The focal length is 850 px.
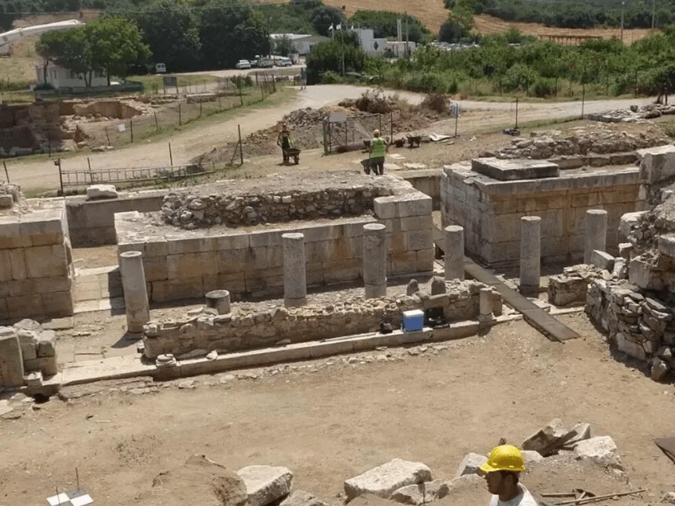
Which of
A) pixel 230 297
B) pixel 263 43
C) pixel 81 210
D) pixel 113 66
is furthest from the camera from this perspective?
pixel 263 43

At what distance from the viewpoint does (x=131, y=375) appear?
12.4 meters

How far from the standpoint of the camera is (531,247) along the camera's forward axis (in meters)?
15.2

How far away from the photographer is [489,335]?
13.6 meters

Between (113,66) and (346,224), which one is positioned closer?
(346,224)

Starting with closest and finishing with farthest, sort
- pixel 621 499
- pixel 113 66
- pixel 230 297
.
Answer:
pixel 621 499 < pixel 230 297 < pixel 113 66

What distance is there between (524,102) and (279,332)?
2838 cm

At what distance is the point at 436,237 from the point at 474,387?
692 cm

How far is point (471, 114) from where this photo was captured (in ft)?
117

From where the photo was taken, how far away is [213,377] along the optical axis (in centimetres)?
1251

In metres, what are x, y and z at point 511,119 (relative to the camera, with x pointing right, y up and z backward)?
(6.86, 5.24, -33.44)

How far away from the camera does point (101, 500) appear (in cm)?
862

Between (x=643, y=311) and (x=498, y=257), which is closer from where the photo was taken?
(x=643, y=311)

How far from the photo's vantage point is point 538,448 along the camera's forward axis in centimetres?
965

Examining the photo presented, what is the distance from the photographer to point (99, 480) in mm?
9183

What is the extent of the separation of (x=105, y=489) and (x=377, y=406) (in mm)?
3853

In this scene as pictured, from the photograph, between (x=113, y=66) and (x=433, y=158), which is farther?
(x=113, y=66)

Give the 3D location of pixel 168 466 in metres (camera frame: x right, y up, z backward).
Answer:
(-1.88, -2.39, -9.49)

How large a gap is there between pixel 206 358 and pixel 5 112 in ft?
105

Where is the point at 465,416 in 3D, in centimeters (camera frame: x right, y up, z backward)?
(167, -212, -1090)

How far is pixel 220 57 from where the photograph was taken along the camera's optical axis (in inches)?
2756

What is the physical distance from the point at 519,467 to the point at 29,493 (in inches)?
230

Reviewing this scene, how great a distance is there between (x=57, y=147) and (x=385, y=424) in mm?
30029
